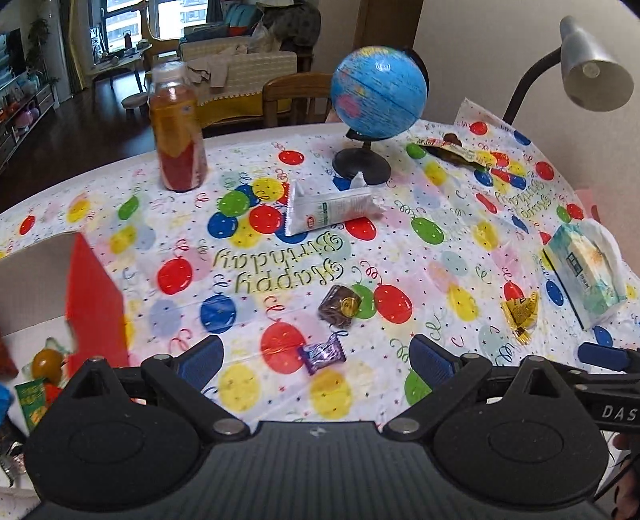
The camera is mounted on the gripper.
Slicing the image top to bottom at a point between the brown-and-gold wrapped sweet and the yellow packet at (520, 314), would the brown-and-gold wrapped sweet be in the right or left half?
[1] right [2] left
Answer: [2]
From which side of the photo should a sideways-moving cover start so that the dark wrapper stays visible longer than the purple candy at (321, 353), left or right?
[1] left [2] right
Answer: [1]
Between the red snack box at (93, 296) and the image centre, which has the smaller pixel x-coordinate, the object or the centre?
[1] the object [2] the centre
Answer: [1]
To reach the juice bottle at (175, 132) from the image centre, should the gripper move away from or towards the image's right edge?
[1] towards [2] away from
Answer: [2]
Does nudging the juice bottle at (175, 132) toward the right edge of the picture mean closing in on the dark wrapper sideways?
[1] no [2] yes
Answer: [2]
Would shifting the brown-and-gold wrapped sweet a little to the right in the picture bring it closer to the yellow packet at (520, 314) there?
[1] yes [2] no
Answer: [1]
